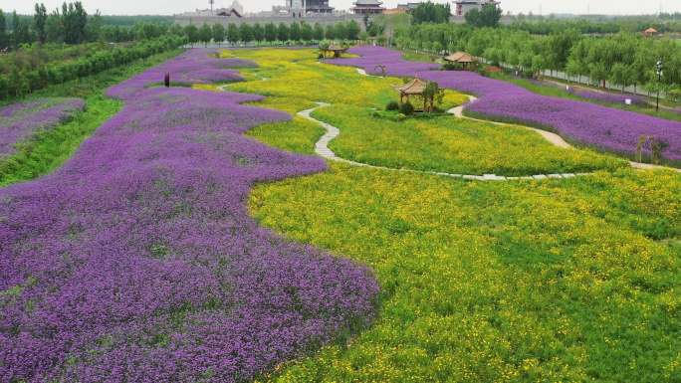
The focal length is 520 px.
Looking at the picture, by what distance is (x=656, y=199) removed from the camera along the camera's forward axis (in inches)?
869

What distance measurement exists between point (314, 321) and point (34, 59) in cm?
7471

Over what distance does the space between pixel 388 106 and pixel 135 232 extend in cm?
2975

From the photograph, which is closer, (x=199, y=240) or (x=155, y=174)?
(x=199, y=240)

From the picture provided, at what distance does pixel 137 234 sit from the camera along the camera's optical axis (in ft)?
60.1

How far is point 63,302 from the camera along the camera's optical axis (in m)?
13.8

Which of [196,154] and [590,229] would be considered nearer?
[590,229]

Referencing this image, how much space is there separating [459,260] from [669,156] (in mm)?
18993

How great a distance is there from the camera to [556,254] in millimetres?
17438

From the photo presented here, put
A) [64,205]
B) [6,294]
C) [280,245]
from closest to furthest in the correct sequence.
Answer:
1. [6,294]
2. [280,245]
3. [64,205]

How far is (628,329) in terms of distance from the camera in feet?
43.0

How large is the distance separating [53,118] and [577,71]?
55643mm

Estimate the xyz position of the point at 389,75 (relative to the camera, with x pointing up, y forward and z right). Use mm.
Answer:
(16417, 73750, 6946)

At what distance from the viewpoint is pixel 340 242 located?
18.5 meters

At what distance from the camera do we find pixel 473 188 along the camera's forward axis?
80.8 ft

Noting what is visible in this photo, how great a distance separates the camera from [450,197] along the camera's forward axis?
77.2 feet

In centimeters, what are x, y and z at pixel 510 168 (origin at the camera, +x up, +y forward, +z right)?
(120, 2731, 886)

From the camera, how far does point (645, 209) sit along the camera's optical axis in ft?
69.9

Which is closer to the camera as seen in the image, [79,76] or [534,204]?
[534,204]

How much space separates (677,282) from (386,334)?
919 cm

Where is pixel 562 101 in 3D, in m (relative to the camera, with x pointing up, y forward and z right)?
(7.65, 44.69, 18.92)

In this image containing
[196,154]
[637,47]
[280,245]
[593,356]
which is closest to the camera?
[593,356]

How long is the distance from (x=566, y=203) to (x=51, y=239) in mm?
19934
